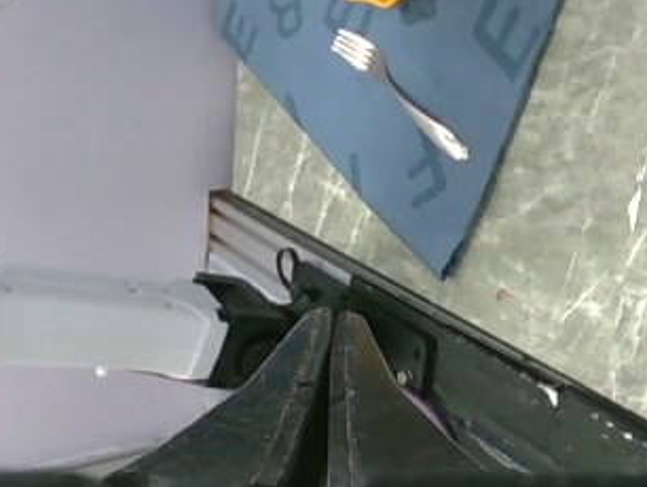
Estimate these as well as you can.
Question: From where the camera stands, is the point at [7, 483] or the point at [220, 253] closer? Answer in a sentence.
Answer: I'd say the point at [7, 483].

Question: Estimate the distance from the camera to the point at [457, 257]. In inches, please. Answer in a sentence.
Answer: The camera is 23.3 in from the point at [457, 257].

Question: Is the point at [419, 191] or is the point at [582, 289] the farther one from the camera? Tell me briefly.
Answer: The point at [419, 191].

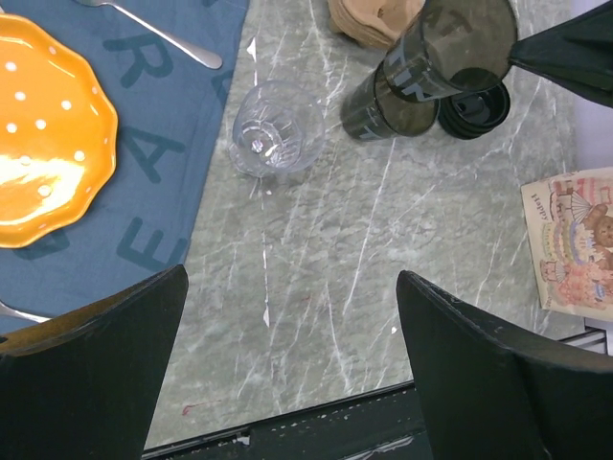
Question: From where the camera stands, is the point at [322, 296] or the point at [563, 35] closer? Answer in a sentence.
Answer: I'd say the point at [563, 35].

Question: Estimate the distance from the camera to the point at [361, 150]. In inches, please. Answer in a sentence.
Answer: The camera is 18.9 in from the point at [361, 150].

Question: Is the point at [576, 140] or is the point at [451, 359] the farther one from the camera? Tell me briefly.
Answer: The point at [576, 140].

